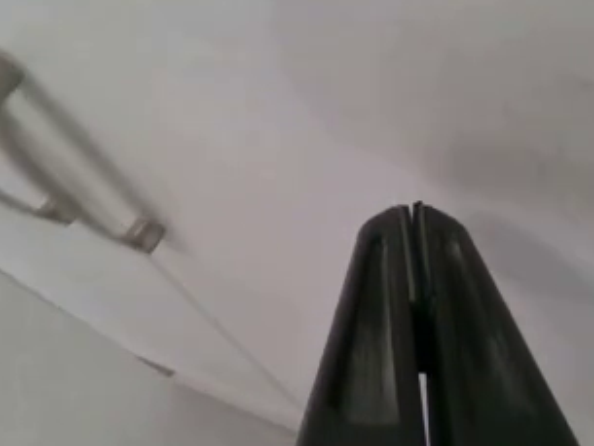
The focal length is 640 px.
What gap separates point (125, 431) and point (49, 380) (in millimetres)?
159

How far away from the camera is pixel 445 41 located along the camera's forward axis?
0.368 ft

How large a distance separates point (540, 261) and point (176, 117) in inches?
4.04

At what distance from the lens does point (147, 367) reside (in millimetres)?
1022

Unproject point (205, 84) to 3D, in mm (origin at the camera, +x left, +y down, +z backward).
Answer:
(21, -33, -158)

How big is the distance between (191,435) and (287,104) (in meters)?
0.896

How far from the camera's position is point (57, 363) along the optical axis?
1059 millimetres

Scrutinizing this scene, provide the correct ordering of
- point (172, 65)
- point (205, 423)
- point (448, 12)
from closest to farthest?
point (448, 12), point (172, 65), point (205, 423)

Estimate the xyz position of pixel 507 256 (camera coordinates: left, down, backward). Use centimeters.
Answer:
(-5.3, 0.8, -15.9)

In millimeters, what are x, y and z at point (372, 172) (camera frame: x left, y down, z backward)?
(-19, -12, -156)

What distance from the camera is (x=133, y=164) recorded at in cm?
21.9

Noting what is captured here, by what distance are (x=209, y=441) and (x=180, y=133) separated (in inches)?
33.40

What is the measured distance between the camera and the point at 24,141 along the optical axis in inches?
9.25

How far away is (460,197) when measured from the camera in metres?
0.147

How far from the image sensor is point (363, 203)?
0.172 meters

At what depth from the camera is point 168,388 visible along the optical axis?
3.277 feet

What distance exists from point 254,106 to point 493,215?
0.062 meters

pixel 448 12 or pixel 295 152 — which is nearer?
pixel 448 12

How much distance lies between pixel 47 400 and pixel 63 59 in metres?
0.973

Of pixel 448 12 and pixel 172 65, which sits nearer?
pixel 448 12

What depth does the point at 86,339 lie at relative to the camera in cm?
106.3

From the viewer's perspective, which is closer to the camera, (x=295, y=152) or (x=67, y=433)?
(x=295, y=152)

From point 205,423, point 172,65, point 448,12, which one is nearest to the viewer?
point 448,12
